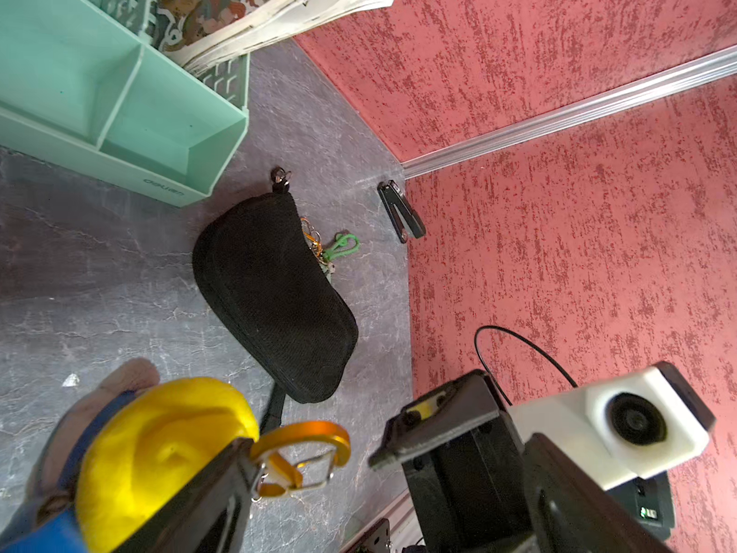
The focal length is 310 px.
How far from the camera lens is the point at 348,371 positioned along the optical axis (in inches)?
20.36

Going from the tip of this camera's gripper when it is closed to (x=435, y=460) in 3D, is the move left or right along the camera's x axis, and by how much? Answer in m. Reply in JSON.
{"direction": "right", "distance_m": 0.032}

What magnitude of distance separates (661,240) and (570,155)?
0.821 ft

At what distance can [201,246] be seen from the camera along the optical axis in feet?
1.028

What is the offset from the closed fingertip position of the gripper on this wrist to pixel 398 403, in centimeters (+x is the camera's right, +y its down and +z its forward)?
(5.7, 19.9, 55.2)

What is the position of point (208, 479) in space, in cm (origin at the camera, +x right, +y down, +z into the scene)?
(-3.8, 4.6, 7.8)

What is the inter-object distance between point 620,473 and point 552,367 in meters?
0.575

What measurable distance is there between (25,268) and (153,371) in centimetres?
10.9

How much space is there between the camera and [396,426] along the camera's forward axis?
181 mm

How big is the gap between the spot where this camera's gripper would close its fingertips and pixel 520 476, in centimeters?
9.8

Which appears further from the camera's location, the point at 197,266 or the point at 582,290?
the point at 582,290

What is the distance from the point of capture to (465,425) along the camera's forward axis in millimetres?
145

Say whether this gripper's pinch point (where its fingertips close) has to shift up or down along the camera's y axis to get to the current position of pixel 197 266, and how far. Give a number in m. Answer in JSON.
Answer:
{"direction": "up", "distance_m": 0.059}

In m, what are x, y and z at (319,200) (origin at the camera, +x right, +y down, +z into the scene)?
(-0.077, -0.115, 0.508)

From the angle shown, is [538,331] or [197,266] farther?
[538,331]

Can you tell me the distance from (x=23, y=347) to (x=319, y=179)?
383 mm

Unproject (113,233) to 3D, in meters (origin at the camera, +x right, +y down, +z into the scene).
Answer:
(-0.208, -0.033, 0.270)

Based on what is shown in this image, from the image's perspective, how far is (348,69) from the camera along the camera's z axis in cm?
59.5

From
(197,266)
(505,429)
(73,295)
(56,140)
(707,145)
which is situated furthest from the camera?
(707,145)

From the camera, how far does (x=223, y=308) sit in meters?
0.320

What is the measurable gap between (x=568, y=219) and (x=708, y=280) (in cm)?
25.5

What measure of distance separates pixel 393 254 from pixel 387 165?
207 millimetres

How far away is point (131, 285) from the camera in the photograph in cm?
27.6

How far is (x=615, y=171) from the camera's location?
2.063ft

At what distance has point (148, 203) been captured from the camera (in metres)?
0.295

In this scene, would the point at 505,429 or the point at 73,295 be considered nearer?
the point at 505,429

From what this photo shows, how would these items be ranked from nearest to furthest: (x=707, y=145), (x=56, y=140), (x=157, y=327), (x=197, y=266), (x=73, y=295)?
(x=56, y=140)
(x=73, y=295)
(x=157, y=327)
(x=197, y=266)
(x=707, y=145)
